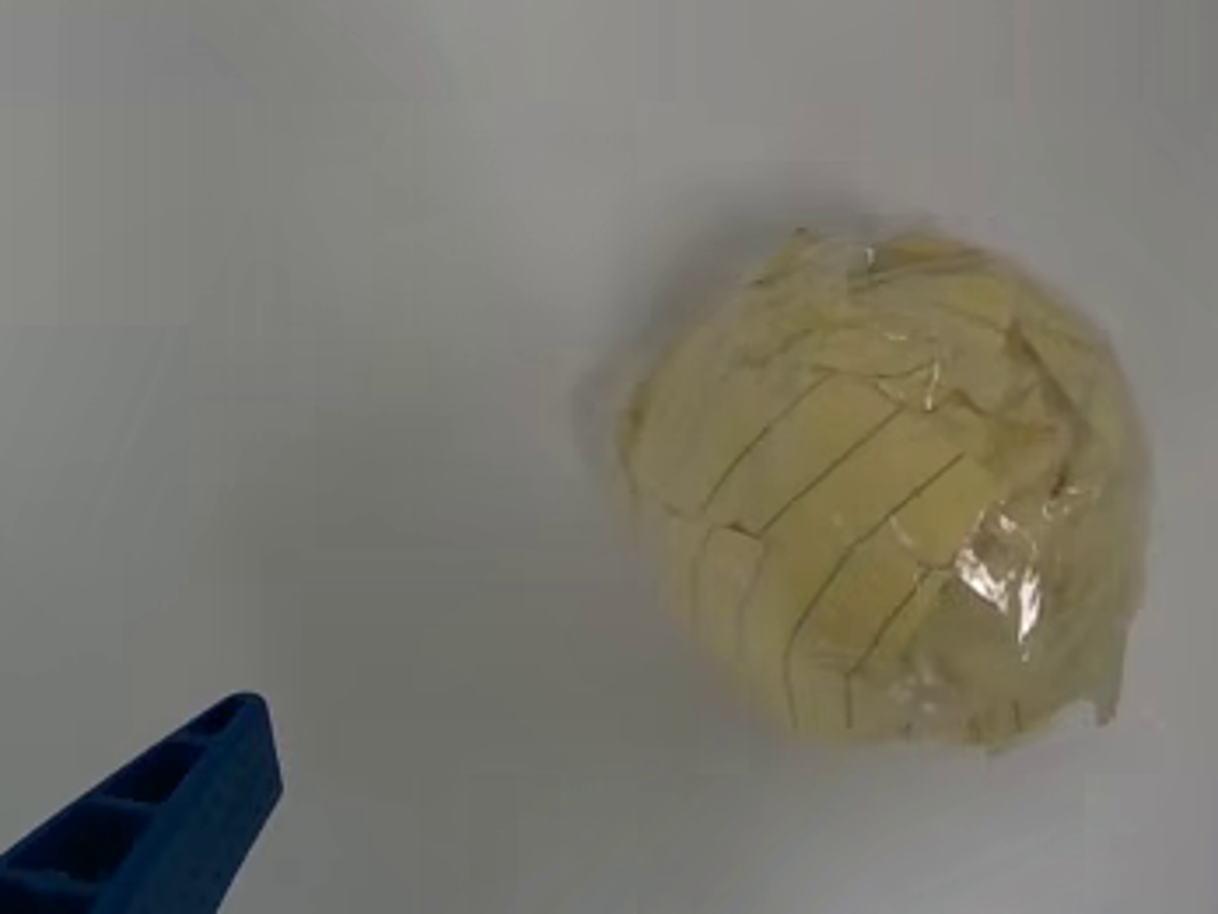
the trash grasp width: 7 centimetres
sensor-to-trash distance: 15 centimetres
